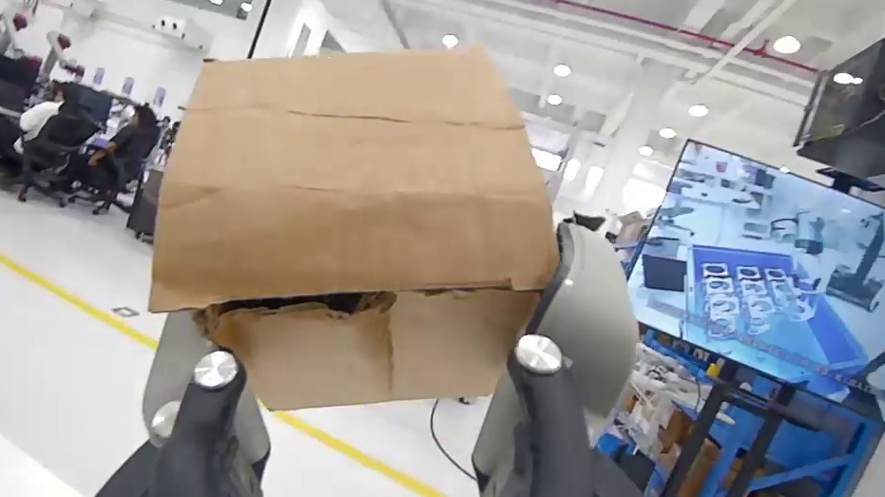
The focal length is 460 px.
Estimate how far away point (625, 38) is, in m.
4.81
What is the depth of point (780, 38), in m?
4.05
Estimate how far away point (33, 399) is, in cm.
168.1
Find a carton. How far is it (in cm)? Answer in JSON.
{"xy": [346, 216], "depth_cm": 9.1}
